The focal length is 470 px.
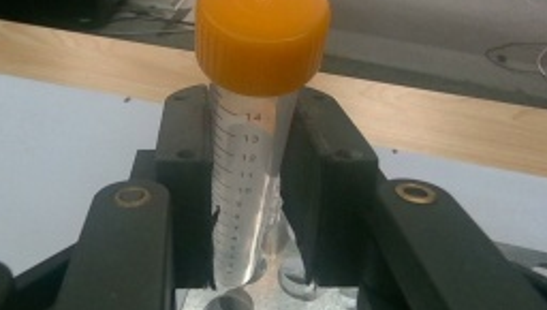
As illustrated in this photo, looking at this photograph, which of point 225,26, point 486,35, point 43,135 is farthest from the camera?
point 486,35

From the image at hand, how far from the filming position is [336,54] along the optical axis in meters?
1.63

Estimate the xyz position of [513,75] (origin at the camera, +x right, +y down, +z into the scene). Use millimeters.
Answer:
(787, -265, 1633)

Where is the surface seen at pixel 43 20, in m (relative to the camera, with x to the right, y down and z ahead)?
(-0.755, -0.443, 1.424)

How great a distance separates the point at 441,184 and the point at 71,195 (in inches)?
9.40

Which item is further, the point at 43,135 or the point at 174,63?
the point at 174,63

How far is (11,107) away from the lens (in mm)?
333

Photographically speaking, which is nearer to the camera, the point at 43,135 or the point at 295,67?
the point at 295,67

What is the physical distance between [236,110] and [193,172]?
0.038 feet

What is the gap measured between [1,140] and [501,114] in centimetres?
39.1

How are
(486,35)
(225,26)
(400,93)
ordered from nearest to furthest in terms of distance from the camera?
(225,26) < (400,93) < (486,35)

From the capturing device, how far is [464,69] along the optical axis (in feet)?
5.37

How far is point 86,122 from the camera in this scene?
32.9cm

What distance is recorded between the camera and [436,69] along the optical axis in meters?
1.62

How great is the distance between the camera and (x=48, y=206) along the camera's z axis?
0.28 m

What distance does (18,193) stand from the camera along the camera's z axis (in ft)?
0.92

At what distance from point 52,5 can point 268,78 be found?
1578mm

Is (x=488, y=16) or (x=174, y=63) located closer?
(x=174, y=63)

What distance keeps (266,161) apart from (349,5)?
1918 mm

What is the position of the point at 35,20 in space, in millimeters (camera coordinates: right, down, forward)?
(-778, -440, 1411)

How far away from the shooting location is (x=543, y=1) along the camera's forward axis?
202.9 centimetres

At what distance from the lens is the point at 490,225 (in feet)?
0.99

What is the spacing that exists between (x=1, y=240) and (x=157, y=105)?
14.4 centimetres
